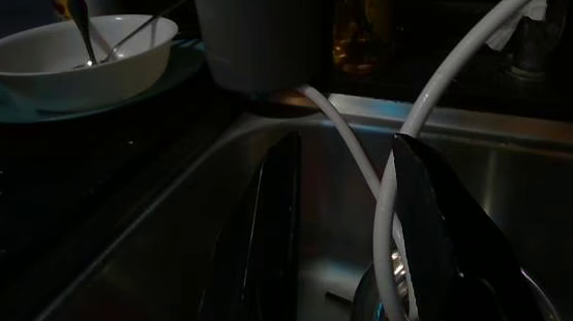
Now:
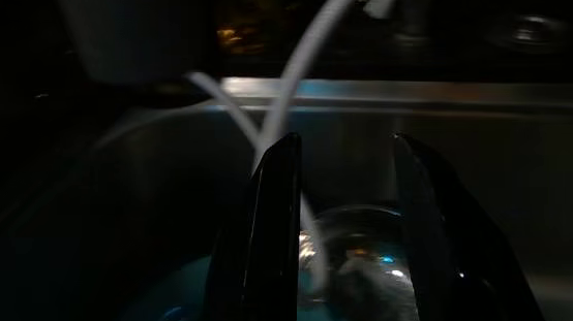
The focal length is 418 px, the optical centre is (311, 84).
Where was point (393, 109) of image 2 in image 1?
[505, 145]
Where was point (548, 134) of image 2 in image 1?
out of view
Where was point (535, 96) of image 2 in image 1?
out of view
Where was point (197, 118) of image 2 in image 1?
[304, 130]
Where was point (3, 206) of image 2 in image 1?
[143, 192]
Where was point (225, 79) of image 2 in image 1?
[335, 96]
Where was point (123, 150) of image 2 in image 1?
[237, 152]
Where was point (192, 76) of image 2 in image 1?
[303, 90]
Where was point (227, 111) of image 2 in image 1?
[334, 127]
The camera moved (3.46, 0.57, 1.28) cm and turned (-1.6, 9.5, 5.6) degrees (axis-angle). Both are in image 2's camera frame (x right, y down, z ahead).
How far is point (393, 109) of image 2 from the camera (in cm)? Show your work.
In image 1: (505, 145)
Lens distortion: small
Without the rotation = (505, 145) rotated by (1.6, -9.5, -5.6) degrees = (430, 115)
Parallax in x = 430 - 393 = 37 px
Pixels from centre = 430 - 311 = 119 px
Depth = (focal length · move right - pixels from centre · move ahead) / parallax = (418 · 3.46 - 119 · 1.28) / 37 = (1446.28 - 152.32) / 37 = 1293.96 / 37 = 35.0 cm
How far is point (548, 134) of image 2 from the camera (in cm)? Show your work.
In image 1: out of view, so can't triangulate
Depth by eye ≈ 32.1 cm
